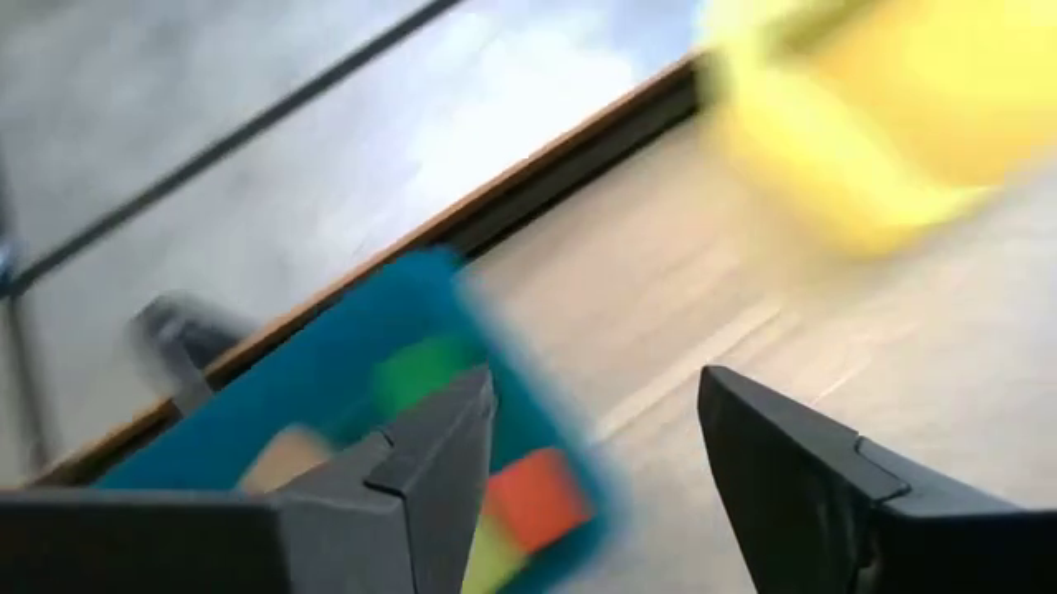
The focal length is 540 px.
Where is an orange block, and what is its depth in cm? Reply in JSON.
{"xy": [534, 497], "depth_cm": 19.1}
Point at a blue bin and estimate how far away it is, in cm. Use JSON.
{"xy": [306, 386], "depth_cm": 22.2}
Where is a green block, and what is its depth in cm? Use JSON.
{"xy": [497, 558], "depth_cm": 18.9}
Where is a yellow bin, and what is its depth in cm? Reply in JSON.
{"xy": [886, 121], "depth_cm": 25.3}
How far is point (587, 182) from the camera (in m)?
0.27
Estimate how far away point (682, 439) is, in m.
0.22
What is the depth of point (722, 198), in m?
0.26
